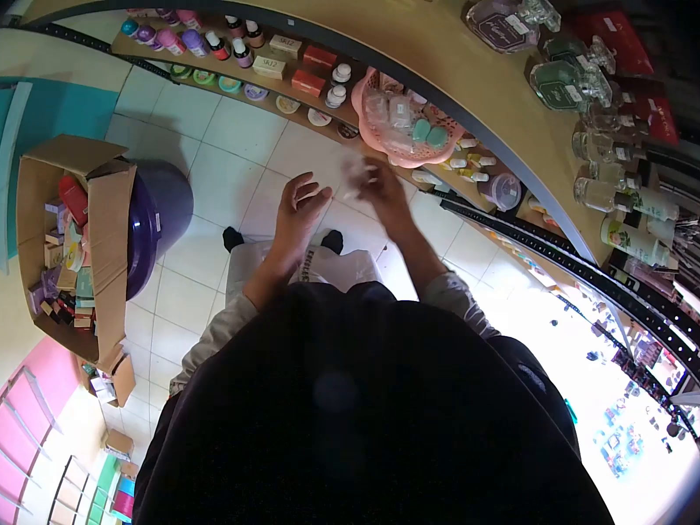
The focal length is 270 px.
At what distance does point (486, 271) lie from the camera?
4.346 feet

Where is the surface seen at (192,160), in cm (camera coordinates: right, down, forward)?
(-62.7, -42.5, 90.1)

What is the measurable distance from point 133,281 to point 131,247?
0.369 feet

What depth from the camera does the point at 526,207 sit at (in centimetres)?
74.0

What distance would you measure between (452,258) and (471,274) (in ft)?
0.53

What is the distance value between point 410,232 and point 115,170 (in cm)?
63.4

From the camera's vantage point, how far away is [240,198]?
1006mm

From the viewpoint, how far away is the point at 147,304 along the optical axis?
1.10 metres

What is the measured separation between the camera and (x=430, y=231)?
1.21 meters

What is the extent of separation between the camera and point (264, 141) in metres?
0.93

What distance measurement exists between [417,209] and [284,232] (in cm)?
92.5

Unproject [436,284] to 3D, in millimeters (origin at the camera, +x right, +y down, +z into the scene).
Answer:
(124, 30, 370)

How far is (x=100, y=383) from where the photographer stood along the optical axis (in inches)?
37.66

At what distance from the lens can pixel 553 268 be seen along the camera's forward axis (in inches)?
36.85

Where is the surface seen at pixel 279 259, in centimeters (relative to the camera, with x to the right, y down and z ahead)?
(-9.2, -0.4, 34.4)

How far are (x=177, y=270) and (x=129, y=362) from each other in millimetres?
818

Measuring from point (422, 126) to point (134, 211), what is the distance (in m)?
0.75

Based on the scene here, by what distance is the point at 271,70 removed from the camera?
1.378 ft
